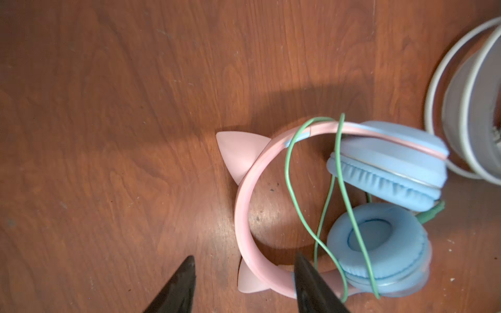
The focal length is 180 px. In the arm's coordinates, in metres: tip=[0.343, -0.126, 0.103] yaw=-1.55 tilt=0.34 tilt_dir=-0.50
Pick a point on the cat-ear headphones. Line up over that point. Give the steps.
Cat-ear headphones: pixel (392, 158)
Spot straight below the gripper: (229, 198)
Error right in the picture: about 0.108 m
Error up in the picture: about 0.048 m
Picture right, in the arm's axes = (cos(yaw), sin(yaw)) = (cos(-1.55), sin(-1.55)) = (0.021, -1.000)
Picture up, in the arm's axes = (-sin(yaw), cos(yaw)) = (1.000, 0.021)
Move = error right * picture right + error up * picture up = 0.108 * (0.021, -1.000) + 0.048 * (1.000, 0.021) = (0.050, -0.107) m
New position = tip + move = (0.343, -0.126) + (0.050, -0.107) = (0.393, -0.233) m
Distance to move = sqrt(0.050^2 + (-0.107)^2) = 0.118 m
Lined up to begin with (within 0.02 m)? 0.118 >= 0.02, so no
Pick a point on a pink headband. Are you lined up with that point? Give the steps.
Pink headband: pixel (248, 160)
Spot straight below the gripper: (229, 198)
Error right in the picture: about 0.016 m
Error up in the picture: about 0.041 m
Picture right, in the arm's axes = (cos(yaw), sin(yaw)) = (cos(-1.55), sin(-1.55)) = (0.021, -1.000)
Picture up, in the arm's axes = (-sin(yaw), cos(yaw)) = (1.000, 0.021)
Move = error right * picture right + error up * picture up = 0.016 * (0.021, -1.000) + 0.041 * (1.000, 0.021) = (0.041, -0.015) m
New position = tip + move = (0.343, -0.126) + (0.041, -0.015) = (0.384, -0.141) m
Distance to move = sqrt(0.041^2 + (-0.015)^2) = 0.044 m
Lined up (within 0.02 m)? 0.044 >= 0.02, so no
